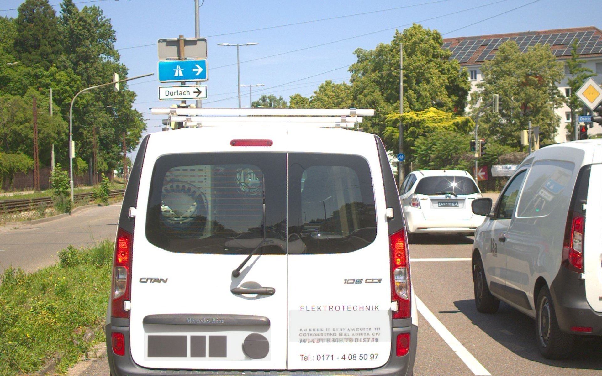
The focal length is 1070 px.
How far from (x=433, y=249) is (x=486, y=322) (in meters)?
9.21

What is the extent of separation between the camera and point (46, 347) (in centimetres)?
796

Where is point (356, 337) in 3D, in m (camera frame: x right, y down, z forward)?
(0.30, 0.80, 5.63)

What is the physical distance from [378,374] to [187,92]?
21.0 m

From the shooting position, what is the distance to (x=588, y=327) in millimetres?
7980

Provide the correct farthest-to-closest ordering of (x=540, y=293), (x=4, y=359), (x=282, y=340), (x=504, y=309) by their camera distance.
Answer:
1. (x=504, y=309)
2. (x=540, y=293)
3. (x=4, y=359)
4. (x=282, y=340)

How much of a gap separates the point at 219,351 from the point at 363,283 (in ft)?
2.73

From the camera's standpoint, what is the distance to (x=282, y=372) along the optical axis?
18.4 feet

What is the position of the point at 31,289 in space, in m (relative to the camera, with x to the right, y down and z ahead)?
(-2.93, 1.14, 11.75)

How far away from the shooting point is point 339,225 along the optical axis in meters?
6.28

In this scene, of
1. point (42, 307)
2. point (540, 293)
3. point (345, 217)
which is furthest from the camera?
point (42, 307)

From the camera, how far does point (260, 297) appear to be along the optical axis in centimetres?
559

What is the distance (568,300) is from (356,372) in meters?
3.01

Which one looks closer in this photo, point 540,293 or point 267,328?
point 267,328

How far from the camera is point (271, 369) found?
18.4 ft

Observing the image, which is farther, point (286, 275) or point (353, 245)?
point (353, 245)

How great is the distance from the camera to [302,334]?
5.62 m

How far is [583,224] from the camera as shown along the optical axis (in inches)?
318

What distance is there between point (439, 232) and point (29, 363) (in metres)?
14.4

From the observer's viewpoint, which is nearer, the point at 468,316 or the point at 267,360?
the point at 267,360

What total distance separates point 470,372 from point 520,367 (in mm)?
504

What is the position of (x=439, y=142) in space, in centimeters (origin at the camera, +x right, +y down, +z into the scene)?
(933, -278, 7121)

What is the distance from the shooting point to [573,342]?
27.1ft
